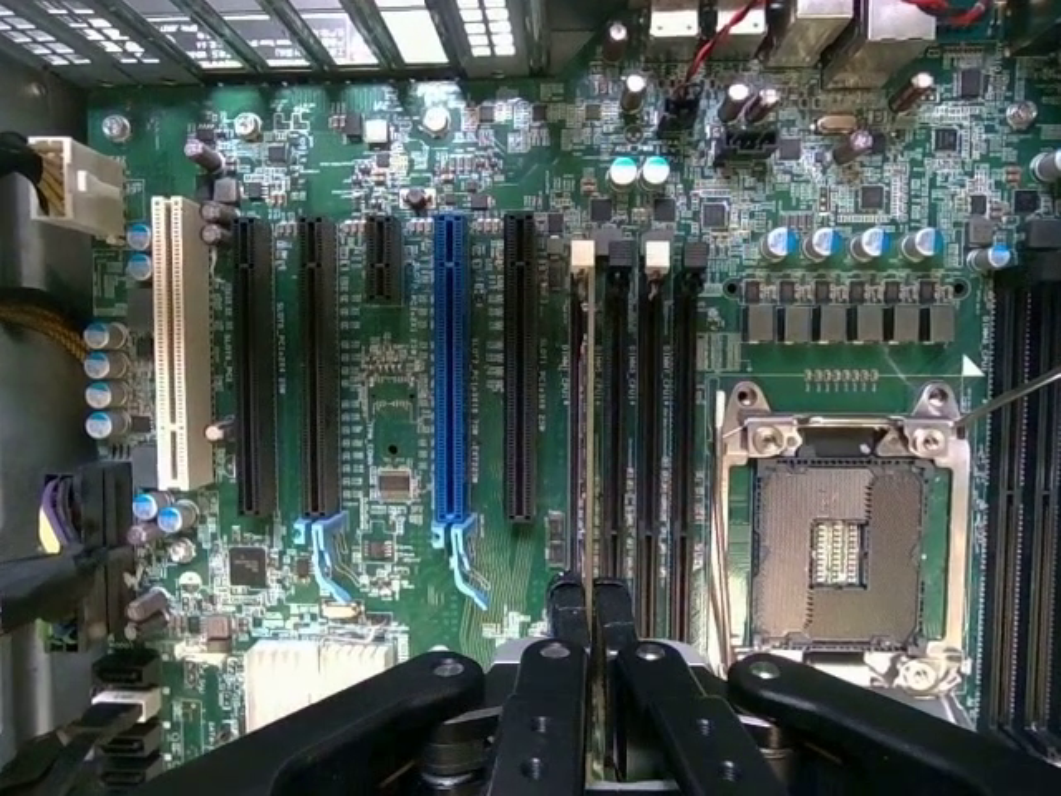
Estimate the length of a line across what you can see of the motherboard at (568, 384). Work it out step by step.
Physical size: about 27.4 cm
Edge pixels: (94, 409), (995, 362)
Size in the image = sqrt((995 - 94)^2 + (409 - 362)^2) = 902 px
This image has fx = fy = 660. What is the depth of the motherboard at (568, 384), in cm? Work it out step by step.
Depth = focal length * physical size / size in the image = 660 * 27.4 / 902 = 20.0 cm
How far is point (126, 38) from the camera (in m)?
0.173
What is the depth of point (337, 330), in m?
0.199
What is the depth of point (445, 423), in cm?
19.4
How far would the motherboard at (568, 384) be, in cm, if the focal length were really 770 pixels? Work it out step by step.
Depth = focal length * physical size / size in the image = 770 * 27.4 / 902 = 23.4 cm
